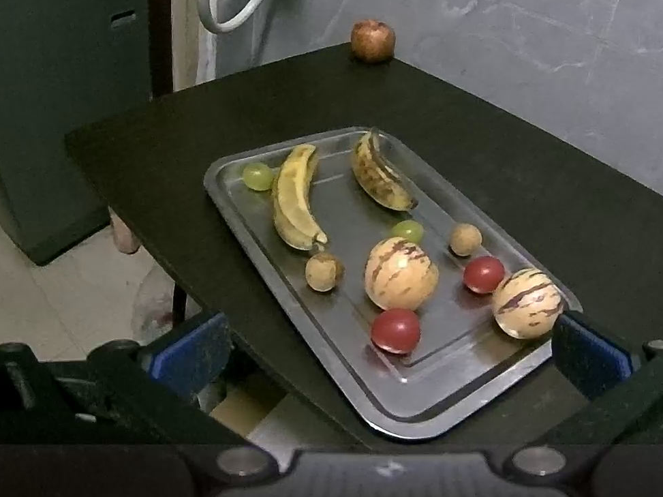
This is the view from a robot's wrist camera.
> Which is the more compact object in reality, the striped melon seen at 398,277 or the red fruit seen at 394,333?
red fruit
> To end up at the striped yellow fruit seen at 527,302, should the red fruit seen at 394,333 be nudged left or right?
right
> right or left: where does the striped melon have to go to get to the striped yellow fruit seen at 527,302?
right
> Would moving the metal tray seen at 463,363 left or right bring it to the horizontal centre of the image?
left
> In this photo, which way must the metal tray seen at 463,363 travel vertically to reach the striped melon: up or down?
up
